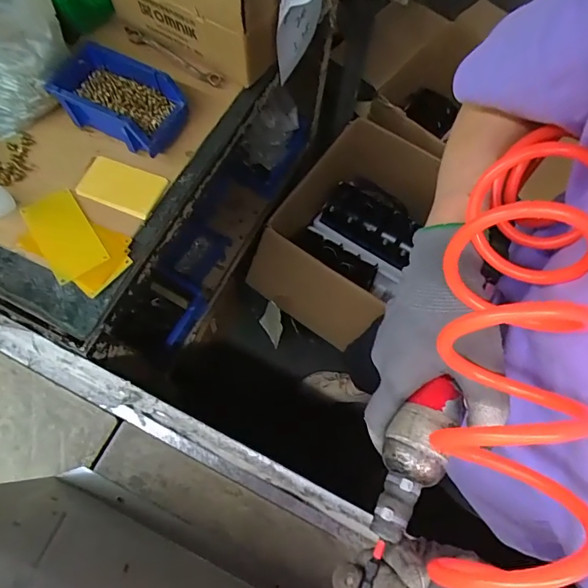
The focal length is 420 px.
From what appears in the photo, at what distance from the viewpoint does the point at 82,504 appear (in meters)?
0.475

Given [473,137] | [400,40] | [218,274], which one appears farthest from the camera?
[400,40]

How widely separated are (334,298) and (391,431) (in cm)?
73.4

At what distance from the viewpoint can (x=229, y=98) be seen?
0.655m

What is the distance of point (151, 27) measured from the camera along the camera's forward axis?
2.140ft

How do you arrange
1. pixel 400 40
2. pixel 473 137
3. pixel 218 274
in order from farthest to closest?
pixel 400 40 → pixel 218 274 → pixel 473 137

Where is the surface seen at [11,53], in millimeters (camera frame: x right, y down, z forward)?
(-357, -304, 538)

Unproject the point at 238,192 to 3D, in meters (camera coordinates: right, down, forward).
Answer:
(-0.131, -0.241, 1.006)

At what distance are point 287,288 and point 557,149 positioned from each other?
78.5 cm

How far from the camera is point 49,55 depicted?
0.543 m

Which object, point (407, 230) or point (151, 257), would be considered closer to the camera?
point (151, 257)

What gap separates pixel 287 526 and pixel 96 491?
22.3 cm

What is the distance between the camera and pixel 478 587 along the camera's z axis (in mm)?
179

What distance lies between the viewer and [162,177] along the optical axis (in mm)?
602

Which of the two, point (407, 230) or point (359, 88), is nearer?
point (359, 88)

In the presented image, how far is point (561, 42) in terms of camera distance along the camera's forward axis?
9.33 inches

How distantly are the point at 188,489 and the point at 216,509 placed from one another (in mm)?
39

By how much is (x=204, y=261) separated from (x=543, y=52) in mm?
827

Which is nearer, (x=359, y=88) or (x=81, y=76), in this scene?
(x=81, y=76)

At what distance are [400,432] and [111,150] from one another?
1.858 ft

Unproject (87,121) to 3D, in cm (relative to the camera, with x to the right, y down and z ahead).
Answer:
(-29.5, -24.7, 60.8)

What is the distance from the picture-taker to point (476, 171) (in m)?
0.302

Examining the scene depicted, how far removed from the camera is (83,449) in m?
0.505
